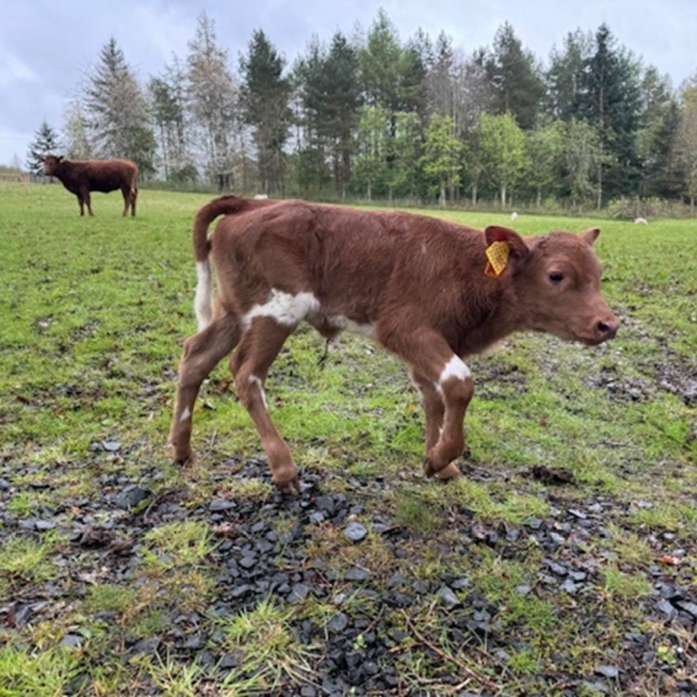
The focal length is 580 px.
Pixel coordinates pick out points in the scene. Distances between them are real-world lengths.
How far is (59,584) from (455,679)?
2.14 meters

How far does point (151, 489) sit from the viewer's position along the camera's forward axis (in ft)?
13.8

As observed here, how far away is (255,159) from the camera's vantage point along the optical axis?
54.2 meters

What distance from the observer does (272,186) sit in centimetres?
5547

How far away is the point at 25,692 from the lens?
8.13ft

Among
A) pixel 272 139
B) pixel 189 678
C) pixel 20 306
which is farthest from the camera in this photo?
pixel 272 139

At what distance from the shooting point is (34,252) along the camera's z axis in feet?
44.6

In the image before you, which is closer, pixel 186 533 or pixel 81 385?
pixel 186 533

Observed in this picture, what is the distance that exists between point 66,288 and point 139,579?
331 inches

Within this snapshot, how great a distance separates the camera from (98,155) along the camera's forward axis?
51.7 metres

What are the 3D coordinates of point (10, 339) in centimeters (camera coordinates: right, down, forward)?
(-438, -12, 753)

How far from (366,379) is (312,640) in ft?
13.7

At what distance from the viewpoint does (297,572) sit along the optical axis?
3.33 m

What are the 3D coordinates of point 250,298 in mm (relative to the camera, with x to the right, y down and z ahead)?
(-705, -358, 4168)

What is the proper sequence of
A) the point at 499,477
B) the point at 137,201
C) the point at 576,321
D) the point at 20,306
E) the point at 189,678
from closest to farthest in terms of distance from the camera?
the point at 189,678 → the point at 576,321 → the point at 499,477 → the point at 20,306 → the point at 137,201

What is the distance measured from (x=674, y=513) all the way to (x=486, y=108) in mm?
64900

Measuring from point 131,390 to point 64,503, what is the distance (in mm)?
2364

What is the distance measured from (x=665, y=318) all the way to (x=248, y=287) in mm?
8064

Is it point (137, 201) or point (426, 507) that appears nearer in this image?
point (426, 507)

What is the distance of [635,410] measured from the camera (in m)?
6.23

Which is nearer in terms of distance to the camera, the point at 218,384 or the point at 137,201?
the point at 218,384

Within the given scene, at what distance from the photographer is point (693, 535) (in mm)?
3879

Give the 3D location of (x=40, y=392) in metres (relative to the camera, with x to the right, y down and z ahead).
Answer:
(-3.23, 0.46, 6.09)
